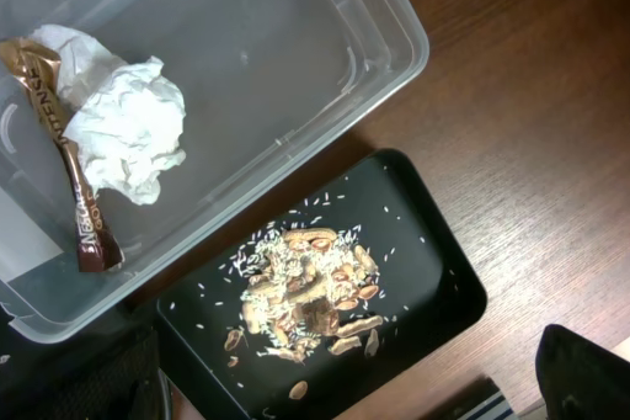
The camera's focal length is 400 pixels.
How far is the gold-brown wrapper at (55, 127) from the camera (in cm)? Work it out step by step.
Real size ≈ 17.3 cm
Endpoints: (20, 38), (110, 267)
Apparent size = √((110 − 20)² + (267 − 38)²) = 246 px
Depth = focal length × real size ÷ apparent size = 400 × 17.3 ÷ 246 = 28.1 cm
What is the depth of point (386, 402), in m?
0.415
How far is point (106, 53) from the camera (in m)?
0.291
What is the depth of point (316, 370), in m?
0.392
